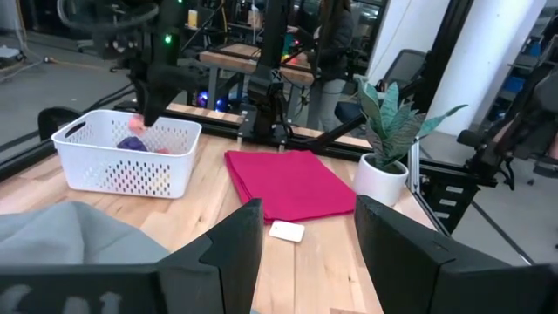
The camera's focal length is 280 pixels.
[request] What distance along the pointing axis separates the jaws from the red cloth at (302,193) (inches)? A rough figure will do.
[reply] 15 inches
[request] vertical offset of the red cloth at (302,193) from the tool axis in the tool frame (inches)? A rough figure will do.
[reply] down by 7 inches
